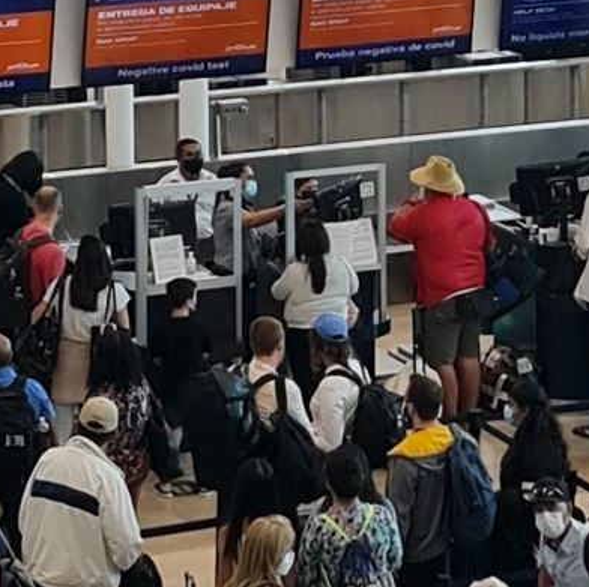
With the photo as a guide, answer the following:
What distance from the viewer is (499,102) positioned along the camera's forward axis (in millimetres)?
17240

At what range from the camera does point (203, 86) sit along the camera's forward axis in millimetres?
16072

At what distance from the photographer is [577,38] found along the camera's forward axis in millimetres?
13944

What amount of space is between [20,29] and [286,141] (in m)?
3.94

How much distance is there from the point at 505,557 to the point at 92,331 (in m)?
2.86

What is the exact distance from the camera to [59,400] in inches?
514

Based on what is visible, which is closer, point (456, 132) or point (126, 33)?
point (126, 33)

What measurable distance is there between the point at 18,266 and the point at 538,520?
168 inches

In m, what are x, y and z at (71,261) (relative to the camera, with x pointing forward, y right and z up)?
(13.19, -0.97, 0.14)

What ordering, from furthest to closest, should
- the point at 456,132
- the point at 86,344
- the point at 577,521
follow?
the point at 456,132 → the point at 86,344 → the point at 577,521

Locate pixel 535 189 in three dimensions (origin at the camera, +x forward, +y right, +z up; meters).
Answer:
(14.82, 1.18, 0.51)

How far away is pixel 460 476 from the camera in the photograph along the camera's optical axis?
10.4 meters

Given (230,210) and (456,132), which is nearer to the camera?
(230,210)

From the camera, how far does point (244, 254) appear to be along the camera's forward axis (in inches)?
561

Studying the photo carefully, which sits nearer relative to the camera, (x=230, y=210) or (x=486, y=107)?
(x=230, y=210)

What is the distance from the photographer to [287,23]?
1344 cm

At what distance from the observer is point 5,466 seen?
37.3 feet

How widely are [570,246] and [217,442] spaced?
11.3 feet

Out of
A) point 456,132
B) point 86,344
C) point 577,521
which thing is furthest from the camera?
point 456,132

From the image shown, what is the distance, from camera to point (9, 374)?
11.4 meters

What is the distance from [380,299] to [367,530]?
17.8 ft

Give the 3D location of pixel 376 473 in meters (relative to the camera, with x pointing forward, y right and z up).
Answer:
(13.42, 0.36, -0.80)

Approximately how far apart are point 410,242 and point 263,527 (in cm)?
495
